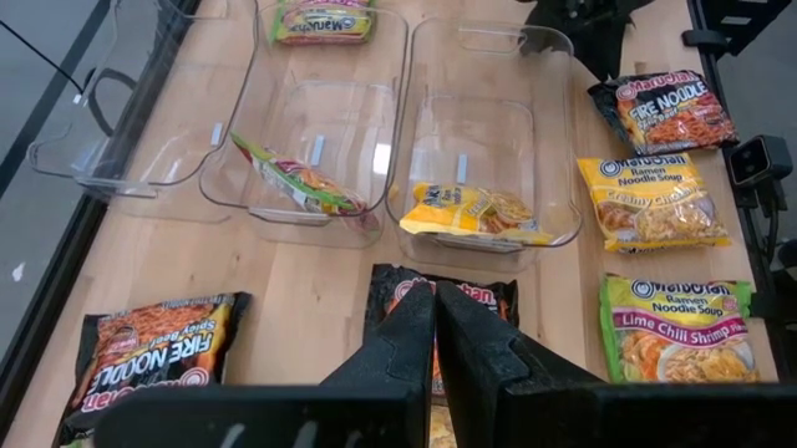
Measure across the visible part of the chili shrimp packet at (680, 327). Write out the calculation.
Actual size ≈ 13.0 cm
Edge pixels: (602, 327), (746, 327)
Apparent size = 746 - 602 = 144 px
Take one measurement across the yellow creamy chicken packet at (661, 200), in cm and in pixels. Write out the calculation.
Actual size ≈ 12.2 cm
Edge pixels: (594, 207), (708, 196)
Apparent size = √((708 - 594)² + (207 - 196)²) = 115 px
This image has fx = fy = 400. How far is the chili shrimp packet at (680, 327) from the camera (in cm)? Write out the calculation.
Distance = focal length · actual size / apparent size = 400 · 13.0 / 144 = 36.1 cm
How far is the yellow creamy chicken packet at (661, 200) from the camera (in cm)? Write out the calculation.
Distance = focal length · actual size / apparent size = 400 · 12.2 / 115 = 42.4 cm
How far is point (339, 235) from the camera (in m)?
0.448
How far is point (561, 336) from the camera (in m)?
0.403
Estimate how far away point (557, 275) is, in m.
0.429
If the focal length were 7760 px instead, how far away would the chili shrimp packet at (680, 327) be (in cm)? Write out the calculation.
Distance = focal length · actual size / apparent size = 7760 · 13.0 / 144 = 700.6 cm
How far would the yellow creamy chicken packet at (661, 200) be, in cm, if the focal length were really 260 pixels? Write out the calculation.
Distance = focal length · actual size / apparent size = 260 · 12.2 / 115 = 27.6 cm
